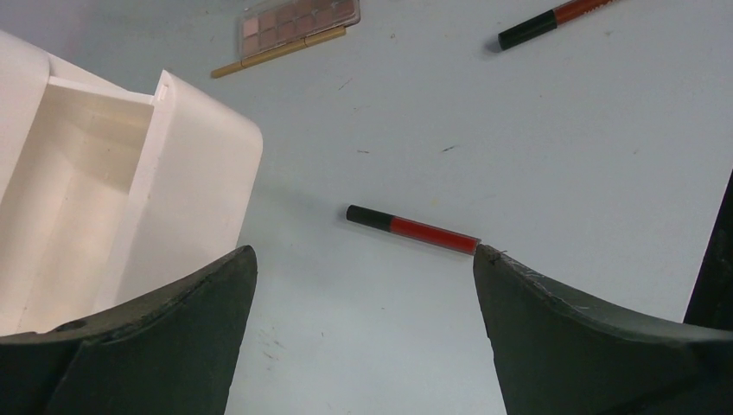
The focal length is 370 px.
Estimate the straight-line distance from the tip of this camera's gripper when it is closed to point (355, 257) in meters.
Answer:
0.150

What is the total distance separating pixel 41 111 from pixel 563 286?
33.8 centimetres

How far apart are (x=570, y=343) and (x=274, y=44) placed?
14.48 inches

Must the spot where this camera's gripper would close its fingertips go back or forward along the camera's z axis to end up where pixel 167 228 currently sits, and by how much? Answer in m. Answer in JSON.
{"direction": "forward", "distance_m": 0.050}

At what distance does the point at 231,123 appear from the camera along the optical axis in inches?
8.98

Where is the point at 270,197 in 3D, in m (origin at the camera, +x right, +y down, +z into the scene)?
(-0.089, -0.010, 0.338)

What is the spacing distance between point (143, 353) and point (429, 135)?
0.252 meters

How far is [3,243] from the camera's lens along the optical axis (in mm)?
264

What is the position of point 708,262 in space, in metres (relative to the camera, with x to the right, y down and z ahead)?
(0.202, 0.032, 0.219)

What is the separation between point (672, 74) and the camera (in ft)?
0.782

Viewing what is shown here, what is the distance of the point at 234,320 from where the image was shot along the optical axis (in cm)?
12.3

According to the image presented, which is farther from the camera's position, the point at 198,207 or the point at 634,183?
the point at 634,183

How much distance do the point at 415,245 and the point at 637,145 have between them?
0.528 ft

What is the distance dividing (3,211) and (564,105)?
15.70 inches

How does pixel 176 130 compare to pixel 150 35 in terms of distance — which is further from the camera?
pixel 150 35

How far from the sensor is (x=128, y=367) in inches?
2.74

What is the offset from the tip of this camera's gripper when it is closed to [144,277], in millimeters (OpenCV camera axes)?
(-115, 18, 43)

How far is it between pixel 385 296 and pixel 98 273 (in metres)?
0.224

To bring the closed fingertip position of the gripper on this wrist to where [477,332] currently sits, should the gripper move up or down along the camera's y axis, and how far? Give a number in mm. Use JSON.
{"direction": "down", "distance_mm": 68}

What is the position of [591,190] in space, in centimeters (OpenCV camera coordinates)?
(14.8, -1.2, 24.5)

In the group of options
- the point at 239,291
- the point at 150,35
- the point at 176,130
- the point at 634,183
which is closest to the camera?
the point at 239,291

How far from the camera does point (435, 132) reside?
11.43 inches

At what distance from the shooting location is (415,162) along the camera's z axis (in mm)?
292

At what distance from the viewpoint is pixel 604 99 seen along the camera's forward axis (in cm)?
25.0

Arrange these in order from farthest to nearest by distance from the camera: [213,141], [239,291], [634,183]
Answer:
1. [634,183]
2. [213,141]
3. [239,291]

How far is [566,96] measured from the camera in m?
0.260

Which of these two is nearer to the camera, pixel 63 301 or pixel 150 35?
pixel 63 301
